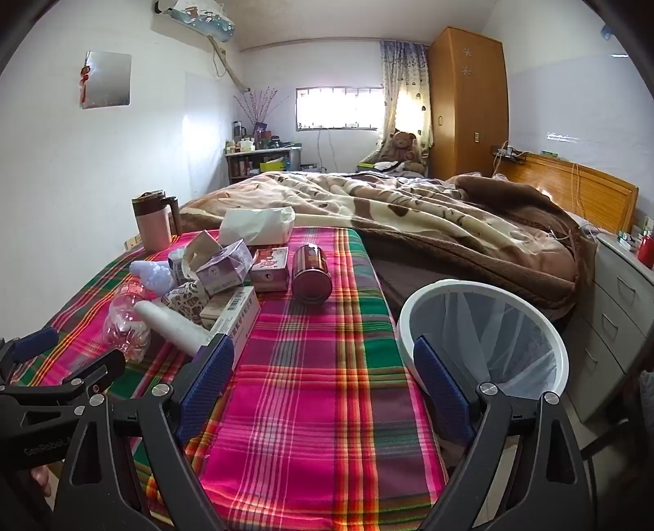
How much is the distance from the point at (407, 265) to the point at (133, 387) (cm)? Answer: They're about 58.5 centimeters apart.
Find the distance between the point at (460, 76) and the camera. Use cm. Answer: Roughly 135.1 centimeters.
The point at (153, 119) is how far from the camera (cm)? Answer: 121.2 centimeters or so.
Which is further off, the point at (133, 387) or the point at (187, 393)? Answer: The point at (133, 387) is more distant.
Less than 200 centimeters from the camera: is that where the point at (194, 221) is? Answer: Yes.
